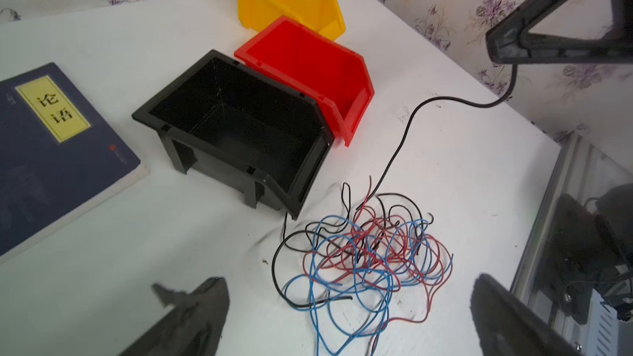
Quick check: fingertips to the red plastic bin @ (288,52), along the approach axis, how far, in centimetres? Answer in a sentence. Along the tool axis, the red plastic bin @ (288,52) sits beyond the tool tip by 37.1 cm.
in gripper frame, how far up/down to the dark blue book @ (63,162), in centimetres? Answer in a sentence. In the gripper frame, the vertical correction needed to align with the dark blue book @ (63,162) is 4.6 cm down.
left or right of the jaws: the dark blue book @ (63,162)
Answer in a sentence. Horizontally, the dark blue book @ (63,162) is offset from the gripper to the left.
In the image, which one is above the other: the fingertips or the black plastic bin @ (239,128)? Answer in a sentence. The black plastic bin @ (239,128) appears above the fingertips in the image.
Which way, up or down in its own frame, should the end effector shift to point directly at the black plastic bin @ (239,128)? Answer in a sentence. In gripper coordinates, pointing straight at the black plastic bin @ (239,128) requires the gripper to move down.
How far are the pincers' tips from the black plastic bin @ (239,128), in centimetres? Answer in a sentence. The Euclidean distance from the gripper fingertips to the black plastic bin @ (239,128) is 30.3 cm.
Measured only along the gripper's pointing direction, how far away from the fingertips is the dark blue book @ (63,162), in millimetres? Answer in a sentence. The approach depth from the fingertips to the dark blue book @ (63,162) is about 161 mm.
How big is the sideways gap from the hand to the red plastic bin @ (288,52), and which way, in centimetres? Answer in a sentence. The off-center distance of the red plastic bin @ (288,52) from the gripper centerline is 10.1 cm left.
